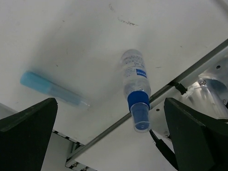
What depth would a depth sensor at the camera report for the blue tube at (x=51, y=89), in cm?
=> Roughly 29.2 centimetres
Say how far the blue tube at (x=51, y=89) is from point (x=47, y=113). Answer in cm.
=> Roughly 17.0 centimetres
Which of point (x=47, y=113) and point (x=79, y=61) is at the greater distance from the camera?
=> Point (x=79, y=61)
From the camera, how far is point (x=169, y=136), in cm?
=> Roughly 35.7 centimetres
